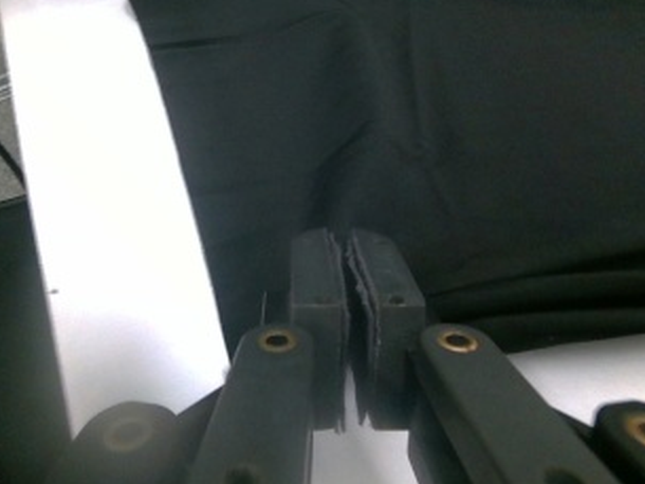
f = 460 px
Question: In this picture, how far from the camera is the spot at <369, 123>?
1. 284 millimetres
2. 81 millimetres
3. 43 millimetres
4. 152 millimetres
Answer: 4. 152 millimetres

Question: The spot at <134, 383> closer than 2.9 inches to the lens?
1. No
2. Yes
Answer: 1. No

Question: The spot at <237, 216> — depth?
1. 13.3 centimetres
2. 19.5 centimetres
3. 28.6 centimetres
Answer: 1. 13.3 centimetres

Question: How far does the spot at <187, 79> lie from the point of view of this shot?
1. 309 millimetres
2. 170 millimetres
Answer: 2. 170 millimetres

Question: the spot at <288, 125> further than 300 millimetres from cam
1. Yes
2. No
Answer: 2. No

